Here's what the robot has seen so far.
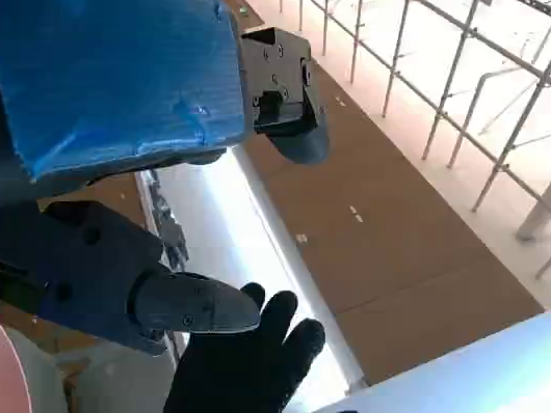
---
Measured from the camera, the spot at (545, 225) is 2.40 m away.
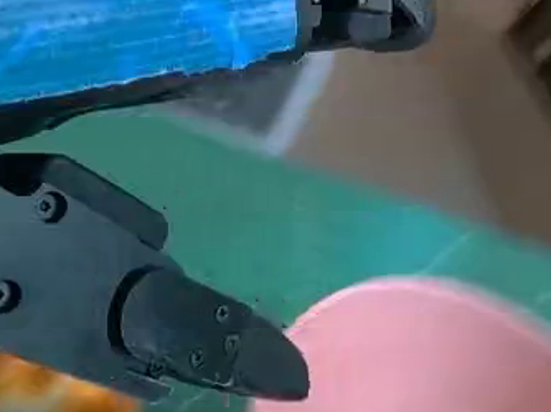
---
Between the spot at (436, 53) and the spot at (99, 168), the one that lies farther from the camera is the spot at (436, 53).
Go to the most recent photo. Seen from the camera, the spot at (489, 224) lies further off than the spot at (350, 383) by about 1.62 m.
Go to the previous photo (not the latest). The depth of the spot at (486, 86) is 2.81 m.
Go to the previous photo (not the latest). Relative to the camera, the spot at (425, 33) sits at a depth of 3.13 m.
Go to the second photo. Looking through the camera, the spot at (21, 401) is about 0.25 m away.
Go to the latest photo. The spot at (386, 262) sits 0.45 m from the camera.
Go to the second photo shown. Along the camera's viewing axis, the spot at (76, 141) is 0.42 m out.
